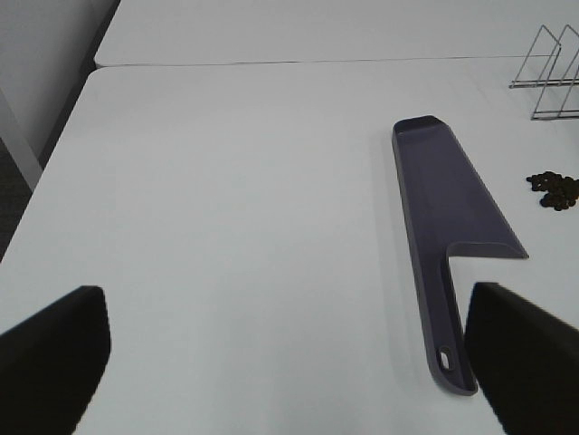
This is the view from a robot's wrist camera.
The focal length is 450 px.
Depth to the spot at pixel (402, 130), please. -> 23.1 inches
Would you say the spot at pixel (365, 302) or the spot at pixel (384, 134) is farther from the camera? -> The spot at pixel (384, 134)
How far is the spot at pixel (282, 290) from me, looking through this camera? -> 17.1 inches
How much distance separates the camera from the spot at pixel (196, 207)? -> 20.0 inches
